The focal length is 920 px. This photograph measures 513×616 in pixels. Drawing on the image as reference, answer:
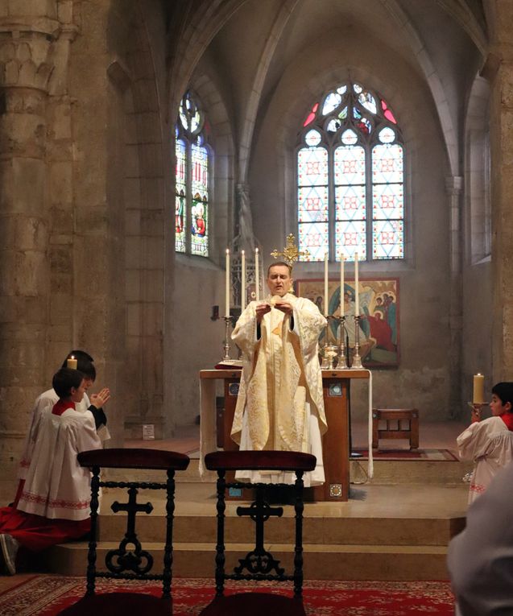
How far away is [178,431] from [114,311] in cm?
615

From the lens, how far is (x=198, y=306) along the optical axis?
58.2 feet

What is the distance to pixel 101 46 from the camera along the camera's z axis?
31.9ft

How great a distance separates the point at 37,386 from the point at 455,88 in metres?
11.7

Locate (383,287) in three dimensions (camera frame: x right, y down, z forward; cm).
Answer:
(265, -42, 1909)

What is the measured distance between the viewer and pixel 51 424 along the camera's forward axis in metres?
7.01

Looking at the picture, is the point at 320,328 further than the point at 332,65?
No

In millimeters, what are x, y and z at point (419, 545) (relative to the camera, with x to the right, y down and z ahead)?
(1238, 1799, 6945)

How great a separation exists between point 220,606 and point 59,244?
5.95 m

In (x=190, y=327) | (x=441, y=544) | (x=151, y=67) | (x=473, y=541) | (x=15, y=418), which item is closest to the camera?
(x=473, y=541)

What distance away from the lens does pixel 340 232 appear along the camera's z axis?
19656mm

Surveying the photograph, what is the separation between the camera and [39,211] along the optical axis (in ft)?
31.3

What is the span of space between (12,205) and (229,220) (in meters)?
9.53

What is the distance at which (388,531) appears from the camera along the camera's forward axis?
6.98 meters

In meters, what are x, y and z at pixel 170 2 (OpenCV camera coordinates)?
(-1.35, -4.79, 14.38)

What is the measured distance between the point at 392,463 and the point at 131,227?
6705 millimetres

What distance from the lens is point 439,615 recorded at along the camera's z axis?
5.37 m

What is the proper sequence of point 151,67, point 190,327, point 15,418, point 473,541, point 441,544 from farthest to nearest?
point 190,327 > point 151,67 > point 15,418 > point 441,544 > point 473,541

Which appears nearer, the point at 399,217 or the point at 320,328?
the point at 320,328

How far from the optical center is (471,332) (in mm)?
18016

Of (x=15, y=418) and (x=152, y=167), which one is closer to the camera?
(x=15, y=418)

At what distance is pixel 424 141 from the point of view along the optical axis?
19172mm

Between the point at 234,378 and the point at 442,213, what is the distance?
11.9 meters
